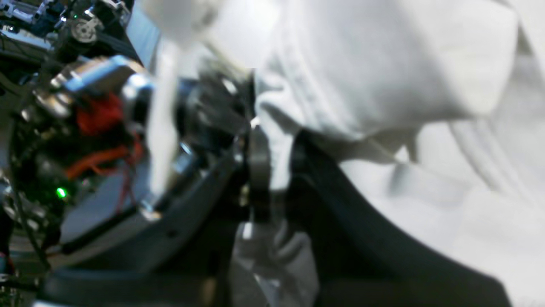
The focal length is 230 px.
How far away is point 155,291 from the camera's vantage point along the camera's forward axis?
38 millimetres

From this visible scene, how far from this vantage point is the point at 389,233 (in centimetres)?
5.8

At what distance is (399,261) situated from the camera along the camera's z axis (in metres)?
0.050

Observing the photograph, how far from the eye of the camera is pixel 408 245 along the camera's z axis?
0.055m

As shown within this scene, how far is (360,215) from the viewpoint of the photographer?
0.063m

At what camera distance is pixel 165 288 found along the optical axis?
0.038 metres

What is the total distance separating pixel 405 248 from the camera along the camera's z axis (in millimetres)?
54

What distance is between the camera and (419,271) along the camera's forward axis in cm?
4.8
